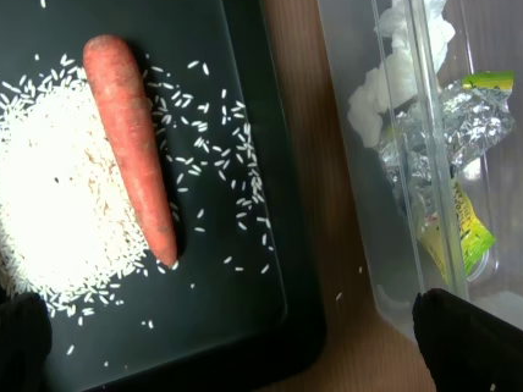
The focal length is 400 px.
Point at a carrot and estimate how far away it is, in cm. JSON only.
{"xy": [110, 64], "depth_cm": 21.5}
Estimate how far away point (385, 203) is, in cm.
25.3
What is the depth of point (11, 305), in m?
0.083
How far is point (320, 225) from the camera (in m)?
0.277
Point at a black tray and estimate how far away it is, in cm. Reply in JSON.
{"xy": [235, 336], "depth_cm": 26.7}
